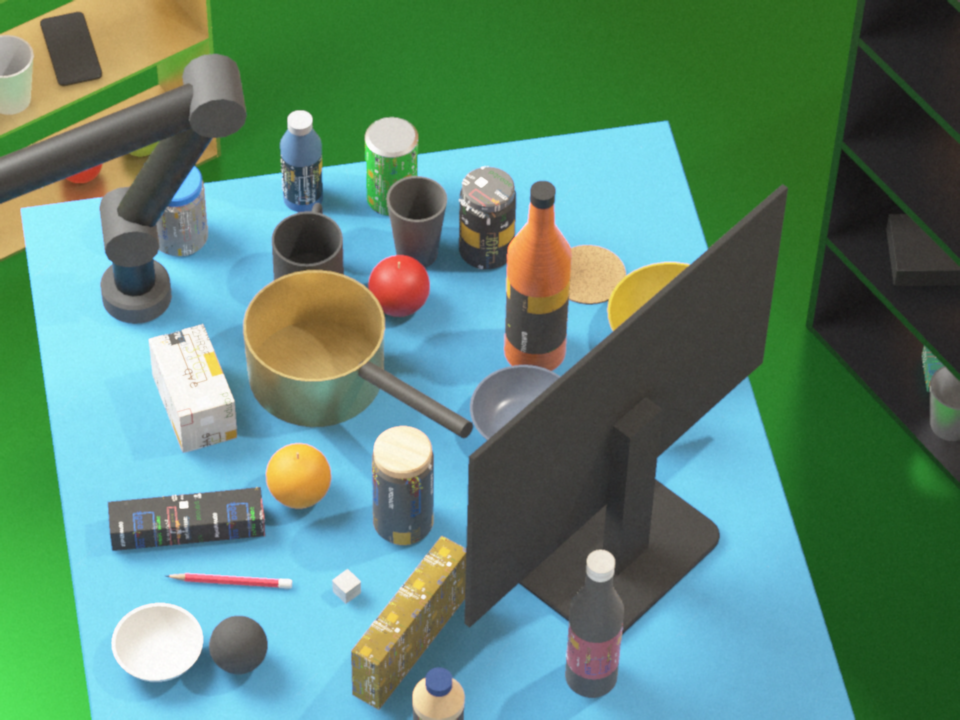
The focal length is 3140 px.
(1) Camera distance of the bottle at column 438, row 697? Report lengths in centimetres.
Solution: 343 cm
(2) distance from camera to the box at column 193, row 388? Report lengths in centimetres.
Solution: 373 cm
(3) Estimate the camera's range to the point at column 706, row 229. Report lengths in centimetres.
Solution: 504 cm
(4) What's the z-distance of the block at column 346, row 586 from the camera? Report lengths in centimetres.
Solution: 362 cm
(5) quick check: the point at column 329, row 158 or the point at column 372, row 702 closer to cam?
Solution: the point at column 372, row 702
